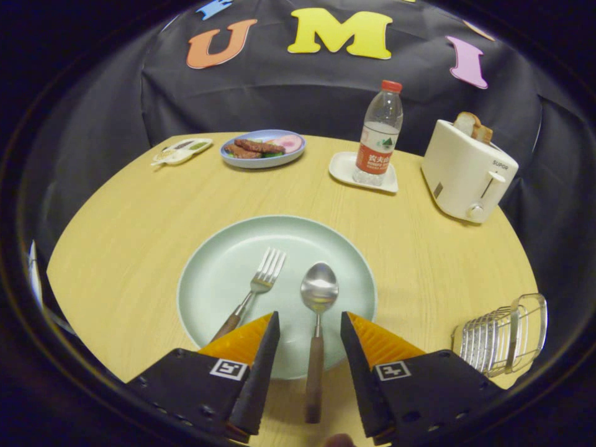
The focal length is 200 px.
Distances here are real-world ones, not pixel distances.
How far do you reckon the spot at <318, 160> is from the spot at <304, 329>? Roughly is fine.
0.39 m

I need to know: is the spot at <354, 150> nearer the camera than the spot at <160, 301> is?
nope

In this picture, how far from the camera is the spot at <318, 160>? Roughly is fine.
0.43 m

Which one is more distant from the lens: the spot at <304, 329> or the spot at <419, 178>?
the spot at <419, 178>

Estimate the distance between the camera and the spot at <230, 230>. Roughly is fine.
0.23 m

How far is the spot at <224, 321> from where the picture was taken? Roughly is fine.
0.17 m

